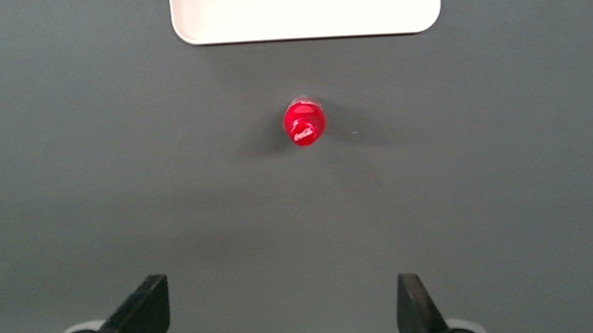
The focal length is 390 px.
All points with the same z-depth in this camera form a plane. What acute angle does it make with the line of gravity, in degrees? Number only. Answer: 75
